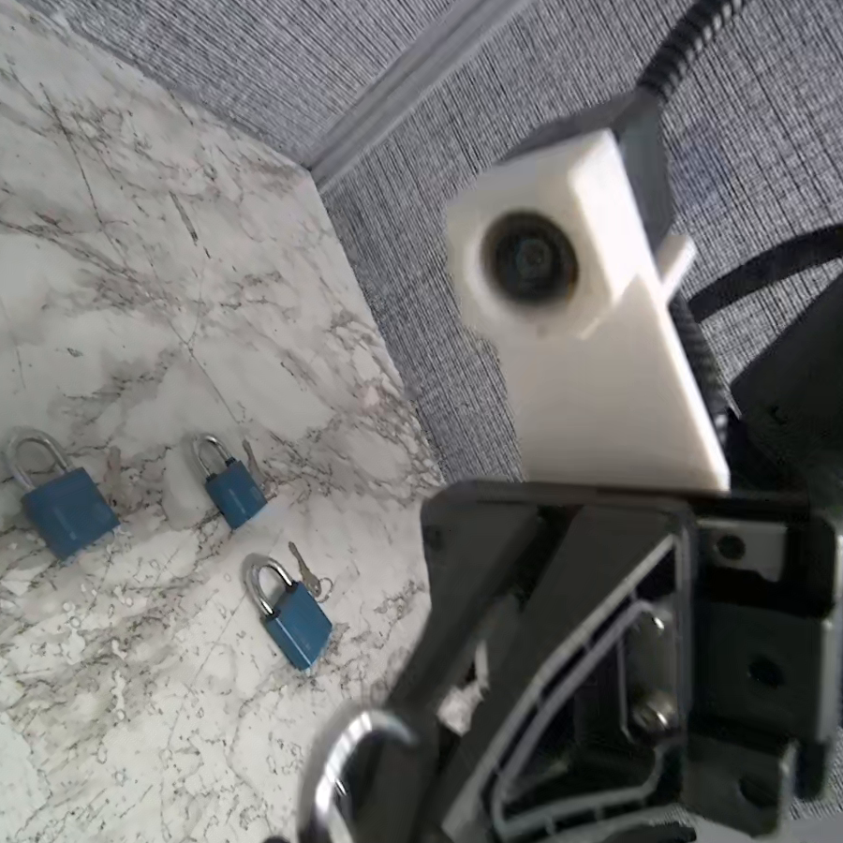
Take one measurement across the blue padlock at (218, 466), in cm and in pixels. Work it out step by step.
Real size ~ 6.7 cm
Edges: (200, 436), (251, 518)
Apparent size = sqrt((251 - 200)**2 + (518 - 436)**2) = 97 px
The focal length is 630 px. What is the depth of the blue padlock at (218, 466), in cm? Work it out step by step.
Distance = focal length * real size / apparent size = 630 * 6.7 / 97 = 43.5 cm
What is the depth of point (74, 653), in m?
0.298
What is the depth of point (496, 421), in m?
0.768
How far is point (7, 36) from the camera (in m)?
0.435
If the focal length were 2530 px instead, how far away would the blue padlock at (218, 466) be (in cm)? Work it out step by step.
Distance = focal length * real size / apparent size = 2530 * 6.7 / 97 = 174.8 cm
